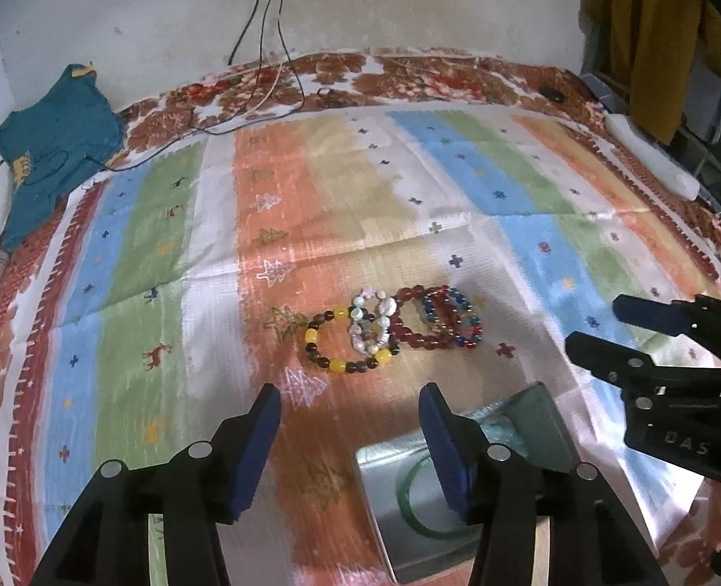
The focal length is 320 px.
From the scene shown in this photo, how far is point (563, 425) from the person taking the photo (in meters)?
0.170

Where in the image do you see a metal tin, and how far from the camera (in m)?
(395,536), 0.176 m

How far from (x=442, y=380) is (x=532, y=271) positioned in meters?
0.184

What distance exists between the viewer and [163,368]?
25.4 centimetres

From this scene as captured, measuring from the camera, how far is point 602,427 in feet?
0.703

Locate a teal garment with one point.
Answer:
(49, 143)

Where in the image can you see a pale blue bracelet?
[496, 427]

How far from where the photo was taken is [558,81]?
0.766 metres

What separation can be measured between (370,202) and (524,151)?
39.2cm

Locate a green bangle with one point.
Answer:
(404,500)

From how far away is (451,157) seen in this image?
1.612 feet

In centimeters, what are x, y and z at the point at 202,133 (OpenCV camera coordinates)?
(-33.2, -34.6, 55.7)

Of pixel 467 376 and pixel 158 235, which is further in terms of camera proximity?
pixel 158 235

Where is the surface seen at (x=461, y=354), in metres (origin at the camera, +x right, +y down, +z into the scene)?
(0.092, 0.056, 0.276)

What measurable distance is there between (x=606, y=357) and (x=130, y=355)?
38.1cm

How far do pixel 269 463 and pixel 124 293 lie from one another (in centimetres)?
27.3

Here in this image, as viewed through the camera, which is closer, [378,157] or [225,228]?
[225,228]

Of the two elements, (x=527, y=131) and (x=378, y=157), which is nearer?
(x=378, y=157)

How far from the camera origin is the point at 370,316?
0.298m

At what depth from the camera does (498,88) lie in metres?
0.742

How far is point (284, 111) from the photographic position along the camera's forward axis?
608 millimetres
